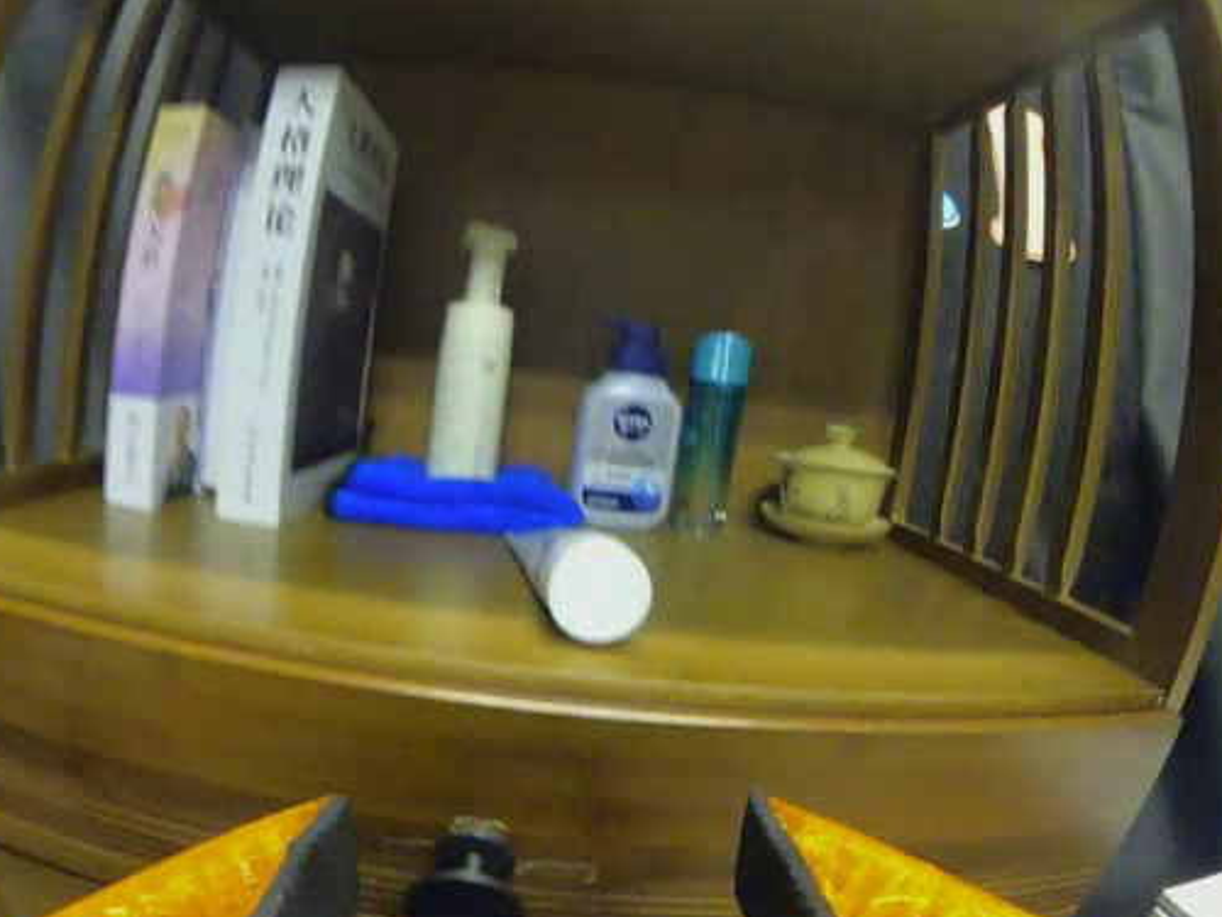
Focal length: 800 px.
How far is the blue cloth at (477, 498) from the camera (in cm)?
43.1
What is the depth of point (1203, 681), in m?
0.74
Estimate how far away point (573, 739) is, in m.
0.23
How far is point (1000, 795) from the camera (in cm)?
23.7
